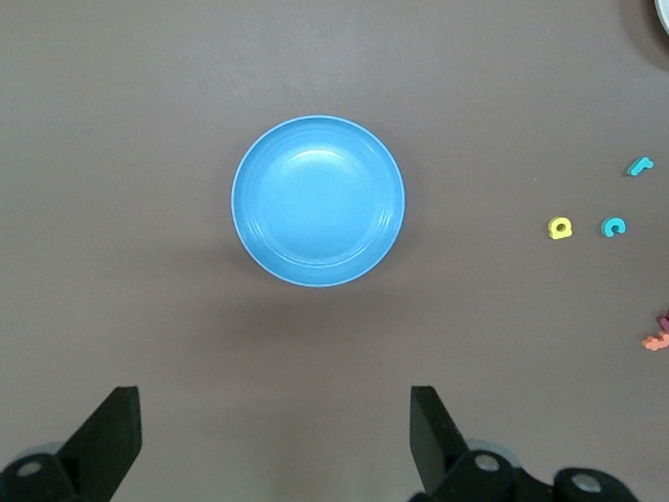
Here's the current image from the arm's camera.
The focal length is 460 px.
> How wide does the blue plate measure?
197 mm.
